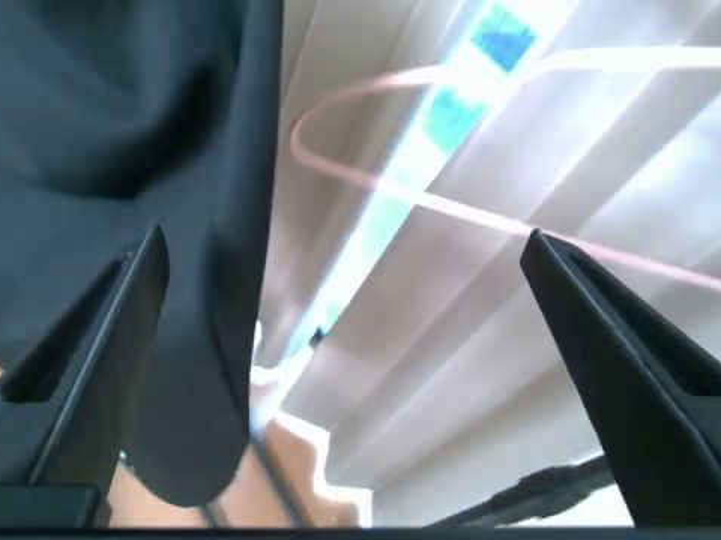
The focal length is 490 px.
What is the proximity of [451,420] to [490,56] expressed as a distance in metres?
0.557

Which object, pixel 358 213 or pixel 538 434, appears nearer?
pixel 538 434

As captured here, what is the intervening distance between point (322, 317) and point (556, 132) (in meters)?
0.667

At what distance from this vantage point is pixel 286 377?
1.280 m

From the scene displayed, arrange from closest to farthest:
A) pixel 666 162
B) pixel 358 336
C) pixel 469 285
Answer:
pixel 666 162
pixel 469 285
pixel 358 336

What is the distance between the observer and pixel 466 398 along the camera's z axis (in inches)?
30.07

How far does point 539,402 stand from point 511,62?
42.7 cm

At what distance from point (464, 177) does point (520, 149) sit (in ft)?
0.252

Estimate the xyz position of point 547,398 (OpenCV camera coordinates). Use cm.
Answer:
(23.9, 16.6, 64.3)

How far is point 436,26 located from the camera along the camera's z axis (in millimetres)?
614

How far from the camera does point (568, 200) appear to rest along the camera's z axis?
53.9 centimetres

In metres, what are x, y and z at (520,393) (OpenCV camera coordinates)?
(0.223, 0.176, 0.701)

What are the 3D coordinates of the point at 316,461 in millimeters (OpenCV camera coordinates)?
(-113, 482, 1193)

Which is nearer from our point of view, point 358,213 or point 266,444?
point 358,213

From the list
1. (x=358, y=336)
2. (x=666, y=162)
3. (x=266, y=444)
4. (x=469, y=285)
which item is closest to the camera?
(x=666, y=162)

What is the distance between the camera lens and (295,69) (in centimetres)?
81.9

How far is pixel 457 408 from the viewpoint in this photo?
789 millimetres

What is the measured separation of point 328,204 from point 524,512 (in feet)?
2.088

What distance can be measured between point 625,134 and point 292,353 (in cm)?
90.7

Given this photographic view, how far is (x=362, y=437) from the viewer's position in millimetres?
977

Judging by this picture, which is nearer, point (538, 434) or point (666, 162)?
point (666, 162)

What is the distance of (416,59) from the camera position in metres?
0.650

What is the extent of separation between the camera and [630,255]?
0.492 meters
